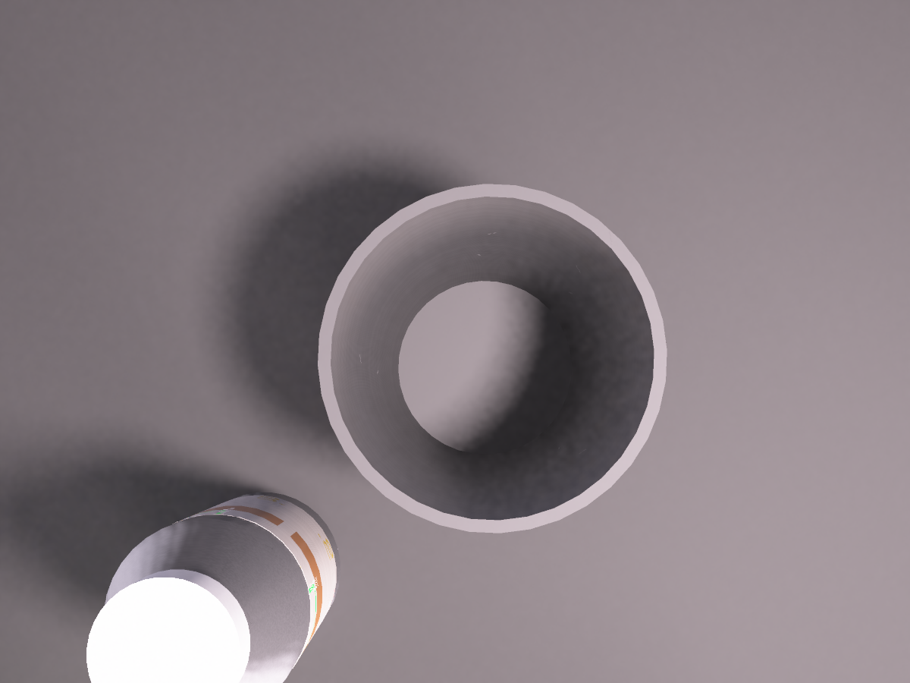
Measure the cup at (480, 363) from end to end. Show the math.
Actual size ≈ 8.1 cm
Opposite edges: (336, 436), (648, 280)
Size in pixels = √((648 − 336)² + (436 − 280)²) = 349 px
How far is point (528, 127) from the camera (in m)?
0.42
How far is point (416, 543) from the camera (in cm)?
41.4
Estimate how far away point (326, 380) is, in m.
0.33
